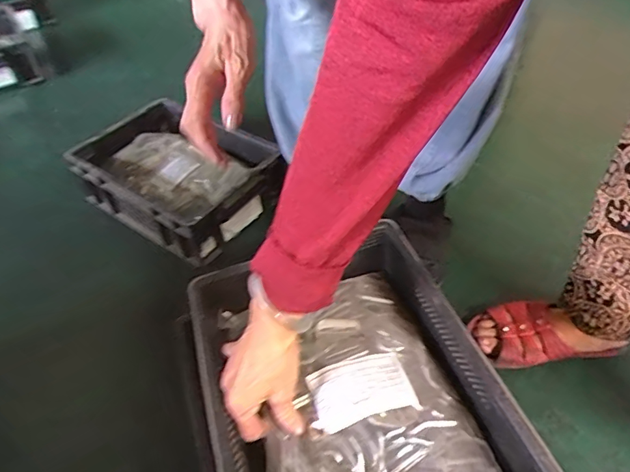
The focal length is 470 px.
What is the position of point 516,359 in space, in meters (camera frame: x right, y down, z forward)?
(0.281, 0.173, 0.656)

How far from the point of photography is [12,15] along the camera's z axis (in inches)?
48.67

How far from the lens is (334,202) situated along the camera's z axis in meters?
0.293

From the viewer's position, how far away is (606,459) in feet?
1.911

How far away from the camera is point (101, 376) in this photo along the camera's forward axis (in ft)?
2.252

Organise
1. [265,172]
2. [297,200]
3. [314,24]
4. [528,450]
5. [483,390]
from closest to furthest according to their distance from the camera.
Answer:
[297,200]
[528,450]
[483,390]
[314,24]
[265,172]

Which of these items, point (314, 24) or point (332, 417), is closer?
point (332, 417)

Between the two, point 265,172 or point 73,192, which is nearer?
point 265,172

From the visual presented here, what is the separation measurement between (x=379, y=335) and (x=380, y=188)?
0.252 metres

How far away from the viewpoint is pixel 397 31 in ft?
0.716

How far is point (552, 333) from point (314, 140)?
1.727 ft

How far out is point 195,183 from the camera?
845mm

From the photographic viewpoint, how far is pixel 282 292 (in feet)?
1.118

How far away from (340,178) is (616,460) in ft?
1.843

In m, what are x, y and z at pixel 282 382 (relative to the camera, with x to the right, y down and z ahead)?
(-0.028, 0.123, 0.393)

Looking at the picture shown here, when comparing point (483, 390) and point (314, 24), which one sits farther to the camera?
point (314, 24)

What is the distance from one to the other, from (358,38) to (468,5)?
0.054 meters

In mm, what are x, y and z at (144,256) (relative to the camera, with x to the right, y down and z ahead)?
(-323, 39, 891)

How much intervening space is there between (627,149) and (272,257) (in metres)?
0.399

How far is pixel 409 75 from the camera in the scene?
232 mm

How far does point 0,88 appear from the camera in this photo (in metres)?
1.164

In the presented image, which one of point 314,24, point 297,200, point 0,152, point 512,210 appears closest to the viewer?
point 297,200

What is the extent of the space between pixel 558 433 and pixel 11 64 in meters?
1.372
